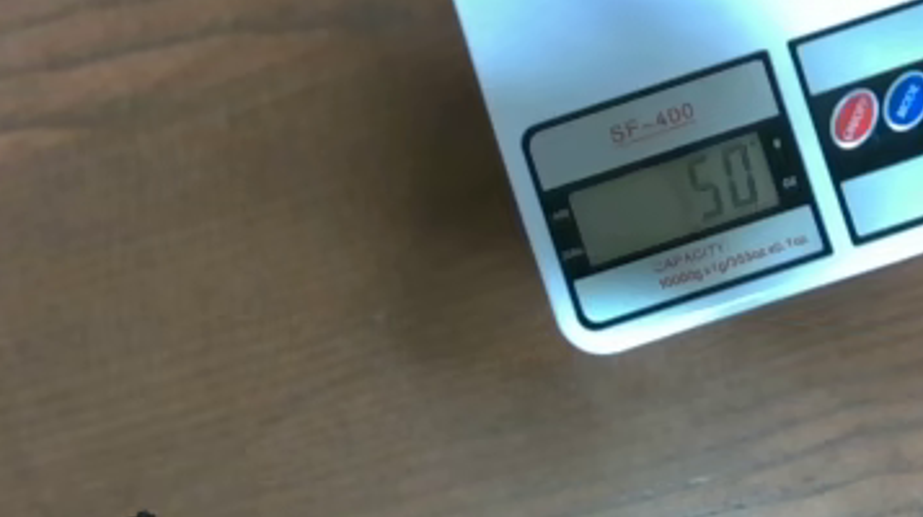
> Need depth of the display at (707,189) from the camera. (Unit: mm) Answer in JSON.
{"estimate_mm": 217}
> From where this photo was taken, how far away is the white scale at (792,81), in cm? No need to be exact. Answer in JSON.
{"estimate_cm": 22}
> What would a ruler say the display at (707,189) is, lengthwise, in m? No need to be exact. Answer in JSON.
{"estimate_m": 0.05}
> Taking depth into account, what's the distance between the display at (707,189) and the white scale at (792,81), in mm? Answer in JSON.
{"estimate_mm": 36}
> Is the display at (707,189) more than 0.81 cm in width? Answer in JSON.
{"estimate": true}
